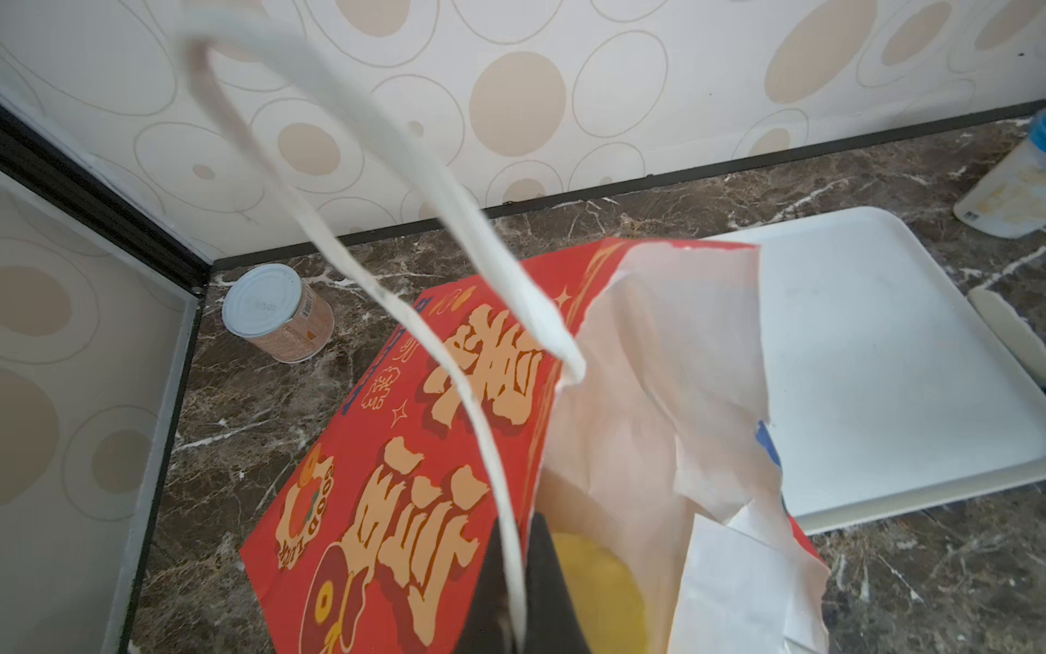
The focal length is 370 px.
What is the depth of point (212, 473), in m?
0.34
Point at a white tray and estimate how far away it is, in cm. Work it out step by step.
Position in the image: (910, 410)
Endpoints: (851, 209), (930, 505)
Span in the image = sqrt((930 - 851)**2 + (505 - 209)**2) = 306 px
Actual span ~ 28.2 cm
Depth = focal length * actual span / span in the image = 370 * 28.2 / 306 = 34.1 cm
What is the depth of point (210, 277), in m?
0.47
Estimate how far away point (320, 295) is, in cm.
42.0
